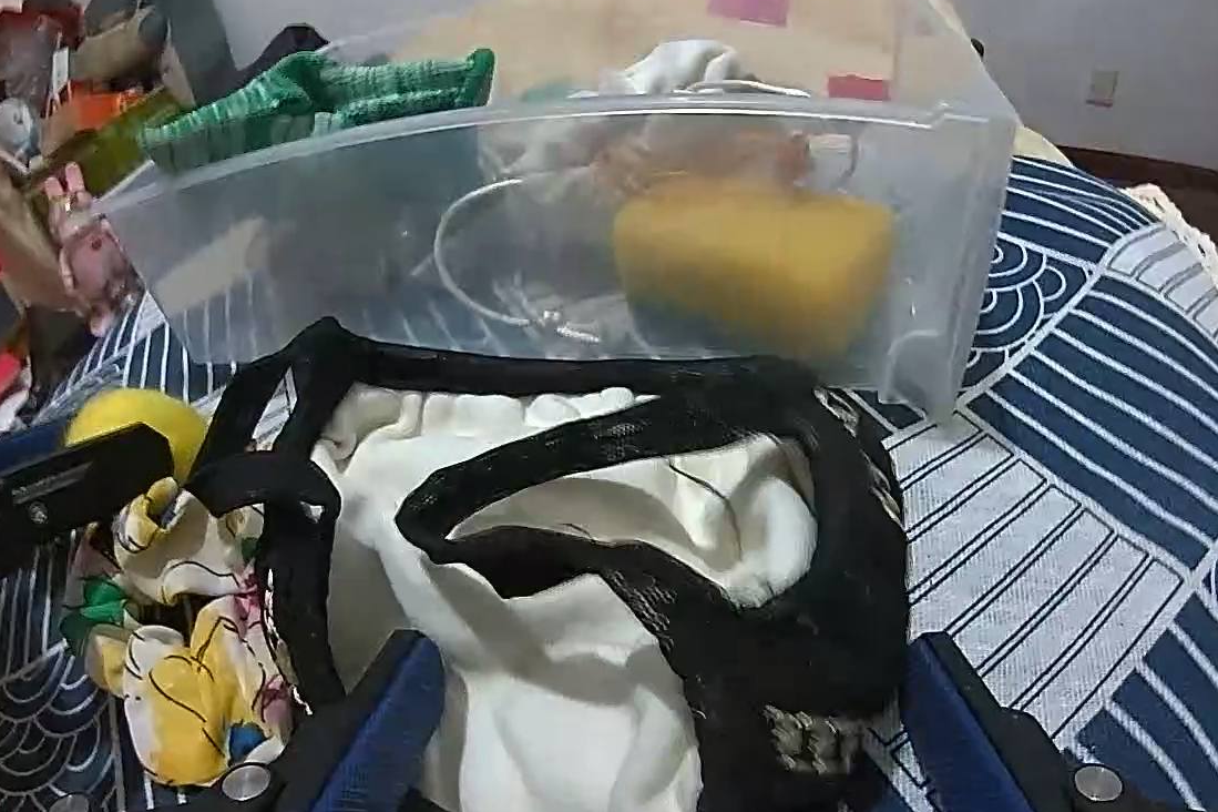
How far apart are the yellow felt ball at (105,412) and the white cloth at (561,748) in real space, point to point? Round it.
14 cm
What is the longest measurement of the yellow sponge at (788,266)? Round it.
6 cm
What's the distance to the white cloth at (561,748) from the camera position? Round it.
9 cm
